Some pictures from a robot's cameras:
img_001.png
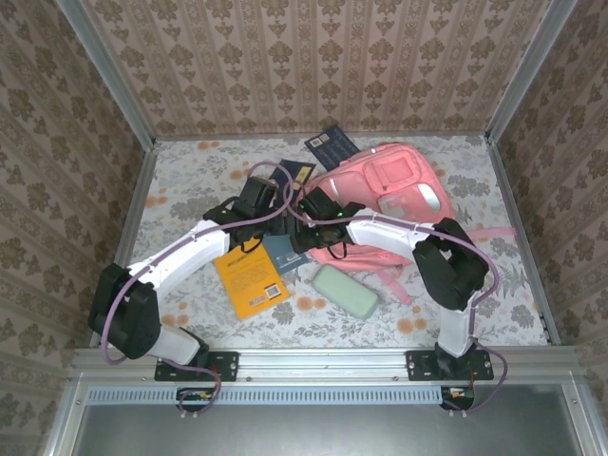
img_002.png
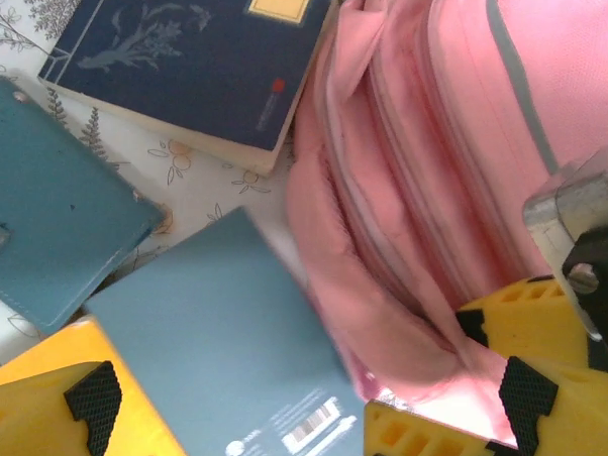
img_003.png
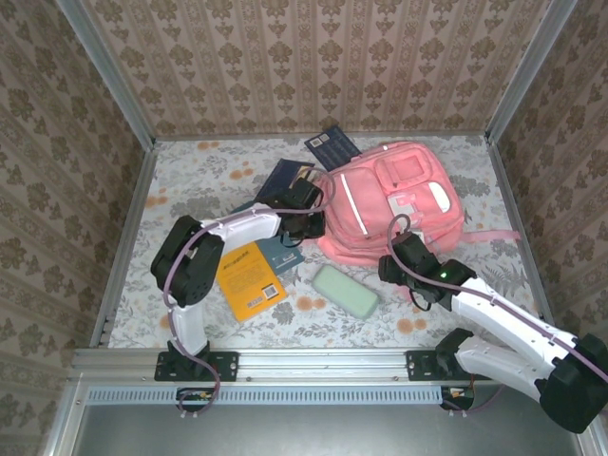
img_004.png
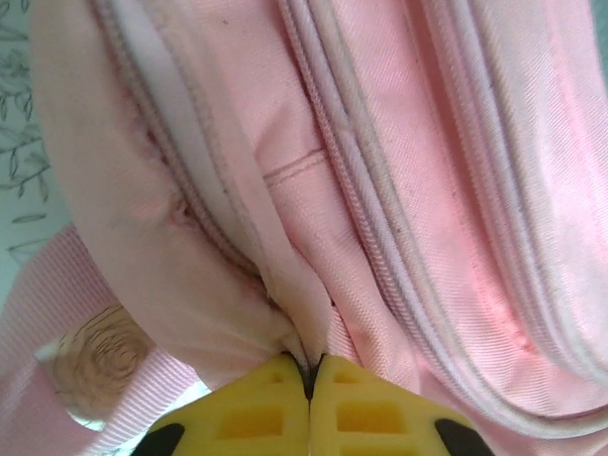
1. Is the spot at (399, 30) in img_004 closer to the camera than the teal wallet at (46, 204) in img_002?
Yes
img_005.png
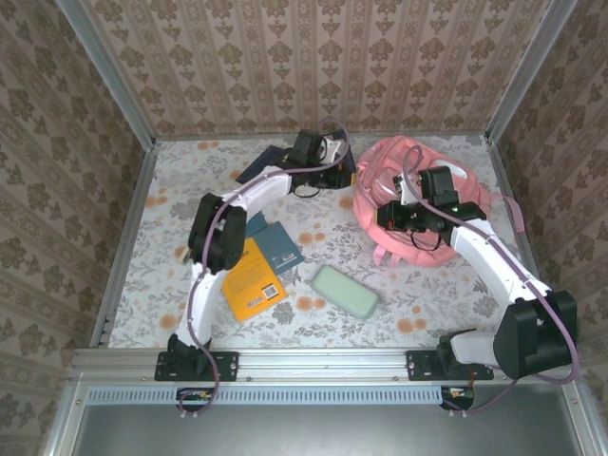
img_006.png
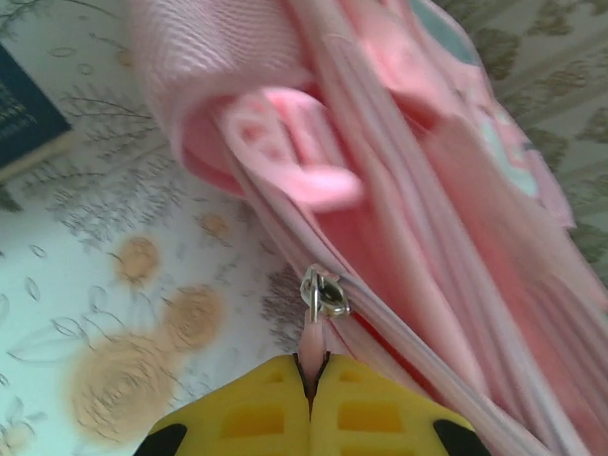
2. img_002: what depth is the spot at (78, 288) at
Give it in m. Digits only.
0.180
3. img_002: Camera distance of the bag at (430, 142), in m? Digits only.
0.198
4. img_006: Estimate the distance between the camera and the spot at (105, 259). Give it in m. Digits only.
0.175
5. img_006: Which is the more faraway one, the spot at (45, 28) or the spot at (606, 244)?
spot at (606, 244)
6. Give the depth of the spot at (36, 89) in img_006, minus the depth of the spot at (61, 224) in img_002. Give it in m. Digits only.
-0.026
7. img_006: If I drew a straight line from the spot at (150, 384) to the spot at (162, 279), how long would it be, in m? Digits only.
0.048
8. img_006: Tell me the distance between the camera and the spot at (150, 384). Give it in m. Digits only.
0.173
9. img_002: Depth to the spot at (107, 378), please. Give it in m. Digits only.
0.090
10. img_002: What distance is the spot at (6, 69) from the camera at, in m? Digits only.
0.206
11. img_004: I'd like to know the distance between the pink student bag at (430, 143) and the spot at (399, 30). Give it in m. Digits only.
0.029
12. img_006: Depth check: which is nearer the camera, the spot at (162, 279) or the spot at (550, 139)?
spot at (162, 279)
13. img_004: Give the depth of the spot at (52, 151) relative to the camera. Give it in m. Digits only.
0.095
